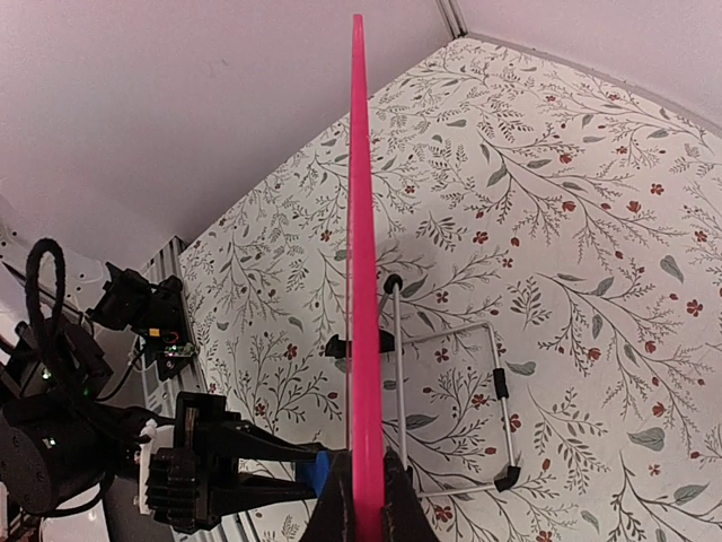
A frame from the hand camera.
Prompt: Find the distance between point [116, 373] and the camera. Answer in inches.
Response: 22.6 in.

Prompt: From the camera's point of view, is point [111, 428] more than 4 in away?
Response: Yes.

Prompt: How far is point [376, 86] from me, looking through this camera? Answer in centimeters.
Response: 72.2 cm.

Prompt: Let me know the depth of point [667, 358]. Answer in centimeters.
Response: 25.0 cm.

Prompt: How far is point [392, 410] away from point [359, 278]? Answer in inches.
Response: 11.1 in.

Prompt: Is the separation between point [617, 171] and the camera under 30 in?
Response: Yes.

